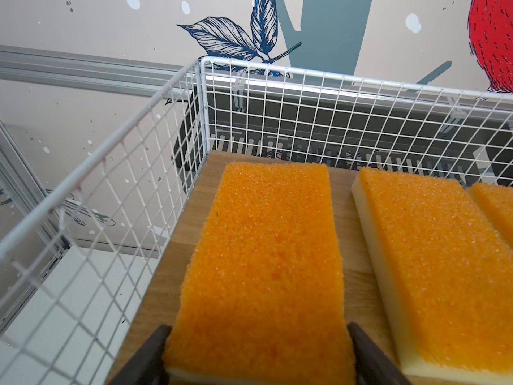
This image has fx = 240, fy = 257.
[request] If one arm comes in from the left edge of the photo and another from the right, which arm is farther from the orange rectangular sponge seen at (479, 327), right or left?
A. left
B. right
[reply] A
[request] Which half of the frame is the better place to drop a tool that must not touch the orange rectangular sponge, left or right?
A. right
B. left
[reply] B
